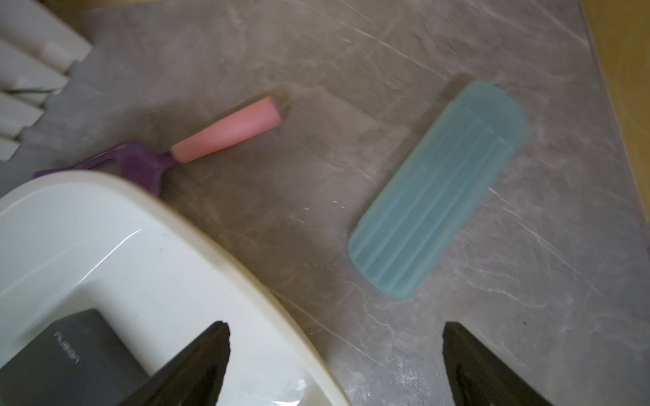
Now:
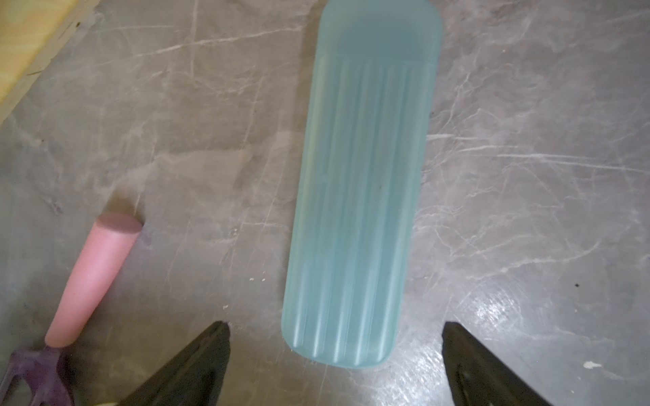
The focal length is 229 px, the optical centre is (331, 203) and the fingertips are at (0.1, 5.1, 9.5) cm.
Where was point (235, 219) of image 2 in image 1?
[346, 158]
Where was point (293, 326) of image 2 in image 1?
[356, 245]
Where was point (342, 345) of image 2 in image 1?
[381, 275]
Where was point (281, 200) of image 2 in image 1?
[382, 166]
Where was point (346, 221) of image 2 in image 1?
[419, 204]
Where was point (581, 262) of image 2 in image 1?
[532, 310]
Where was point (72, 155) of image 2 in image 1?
[258, 46]
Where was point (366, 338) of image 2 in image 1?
[397, 280]
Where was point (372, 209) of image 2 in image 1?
[437, 207]
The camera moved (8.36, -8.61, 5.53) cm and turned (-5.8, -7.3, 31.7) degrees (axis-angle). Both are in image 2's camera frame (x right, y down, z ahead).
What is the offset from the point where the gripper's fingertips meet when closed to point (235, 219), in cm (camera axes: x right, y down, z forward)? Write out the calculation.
Match in image 1: (346, 158)
Lens distortion: small
With the camera's turn undone = (346, 158) rotated by (5.8, 7.3, -31.7) degrees = (342, 125)
Shift in x = 342 - 235 = 107 px
Pixels from centre = 342 - 331 = 11 px
Depth = (focal length × move right - pixels from centre × move ahead) / shift = (229 × 8.36 - 11 × 5.53) / 107 = (1914.44 - 60.83) / 107 = 1853.61 / 107 = 17.3 cm
Right of the camera = (x - centre x) × depth / focal length = (235 - 331) × 17.3 / 229 = -7.3 cm
Down from the camera = (y - centre y) × depth / focal length = (219 - 203) × 17.3 / 229 = 1.2 cm
Offset = (right, down, depth) - fingertips = (-7.3, 1.2, 17.3) - (0.1, 5.1, 9.5) = (-7.4, -3.9, 7.8) cm
Between the fingers? no
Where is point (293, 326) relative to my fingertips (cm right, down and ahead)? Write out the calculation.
Match in image 1: (356, 245)
Lens distortion: small
With the camera's turn undone = (356, 245) rotated by (5.8, 7.3, -31.7) degrees = (397, 196)
Shift in y = 196 - 326 = -130 px
Pixels from centre = 196 - 203 = -7 px
Depth = (focal length × move down - pixels from centre × move ahead) / shift = (229 × (-8.61) - (-7) × 5.53) / (-130) = (-1971.69 - (-38.71)) / (-130) = -1932.98 / (-130) = 14.9 cm
Right of the camera ≈ -2.5 cm
Down from the camera ≈ 7.5 cm
Offset = (right, down, depth) - fingertips = (-2.5, 7.5, 14.9) - (0.1, 5.1, 9.5) = (-2.6, 2.4, 5.4) cm
Between the fingers? no
